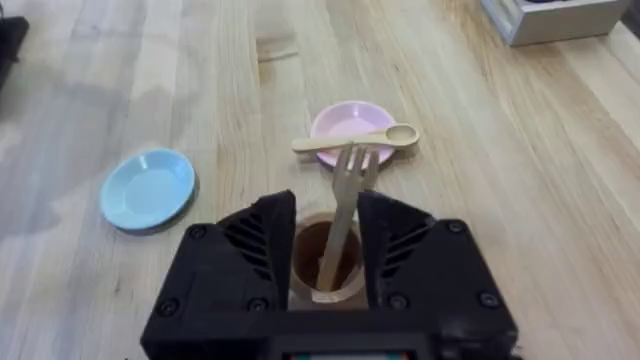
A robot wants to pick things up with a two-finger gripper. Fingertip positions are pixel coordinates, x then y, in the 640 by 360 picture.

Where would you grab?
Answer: [[106, 227], [195, 161]]

